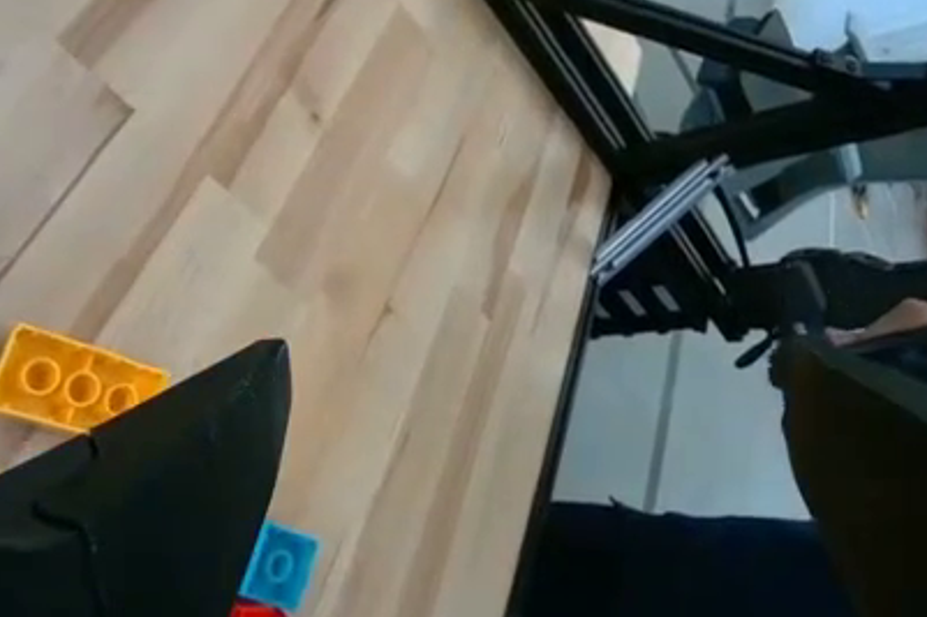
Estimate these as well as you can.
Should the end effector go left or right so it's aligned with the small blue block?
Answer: left
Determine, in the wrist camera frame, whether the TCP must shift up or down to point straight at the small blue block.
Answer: down
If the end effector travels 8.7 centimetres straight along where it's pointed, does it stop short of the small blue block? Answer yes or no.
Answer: yes
